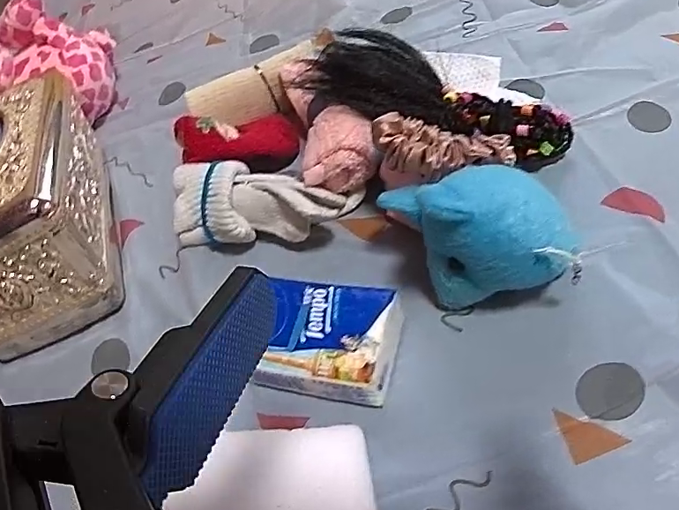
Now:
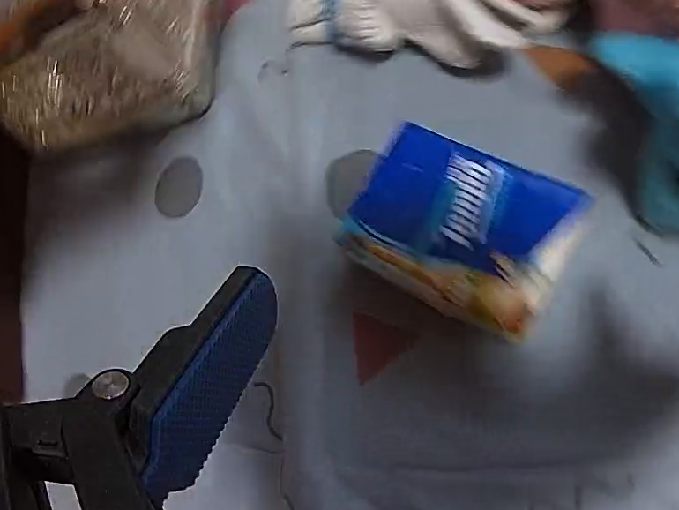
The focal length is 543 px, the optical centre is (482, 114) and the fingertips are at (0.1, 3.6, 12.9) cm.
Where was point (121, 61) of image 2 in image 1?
[60, 261]
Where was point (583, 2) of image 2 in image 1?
[371, 181]
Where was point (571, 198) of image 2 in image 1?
[387, 297]
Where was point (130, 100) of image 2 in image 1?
[66, 294]
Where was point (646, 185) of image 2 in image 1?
[436, 281]
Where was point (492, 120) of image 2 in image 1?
[327, 270]
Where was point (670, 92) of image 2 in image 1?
[421, 207]
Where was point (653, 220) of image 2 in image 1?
[448, 302]
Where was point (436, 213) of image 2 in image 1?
[298, 324]
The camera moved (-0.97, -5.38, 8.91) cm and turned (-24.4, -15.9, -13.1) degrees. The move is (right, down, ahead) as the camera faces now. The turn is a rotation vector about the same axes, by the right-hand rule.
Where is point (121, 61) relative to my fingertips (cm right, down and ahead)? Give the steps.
In image 1: (60, 261)
Lens distortion: too large to triangulate
Depth by eye ≈ 19.0 cm
Right of the camera ≈ -15.1 cm
Down from the camera ≈ -2.2 cm
Offset = (right, down, depth) - fingertips = (-15.1, -2.2, 19.0) - (0.1, 3.6, 12.9) = (-15.2, -5.8, 6.1) cm
Would the fingertips close on that exact spot? no
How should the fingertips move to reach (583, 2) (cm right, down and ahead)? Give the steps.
In image 1: (371, 181)
Lens distortion: too large to triangulate
Depth by eye ≈ 23.7 cm
Right of the camera = (x - centre x) * depth / focal length = (583 - 482) * 23.7 / 543 = 4.4 cm
Down from the camera = (y - centre y) * depth / focal length = (2 - 114) * 23.7 / 543 = -4.9 cm
Offset = (right, down, depth) - fingertips = (4.4, -4.9, 23.7) - (0.1, 3.6, 12.9) = (4.3, -8.5, 10.8) cm
Would the fingertips close on that exact spot? no
